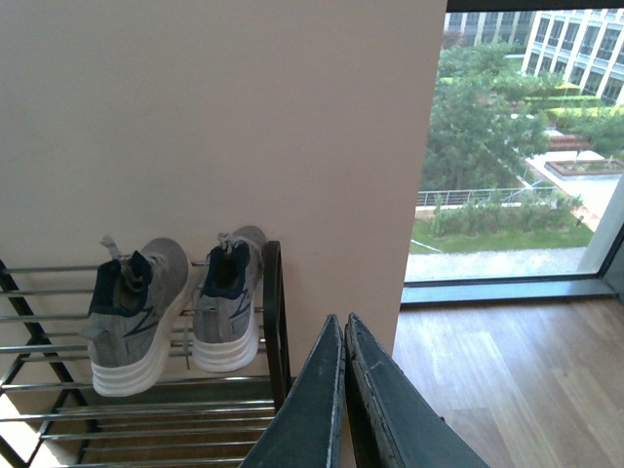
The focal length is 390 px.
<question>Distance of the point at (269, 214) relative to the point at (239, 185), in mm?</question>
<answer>about 67 millimetres</answer>
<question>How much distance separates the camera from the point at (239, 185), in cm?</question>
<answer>about 60.3 centimetres</answer>
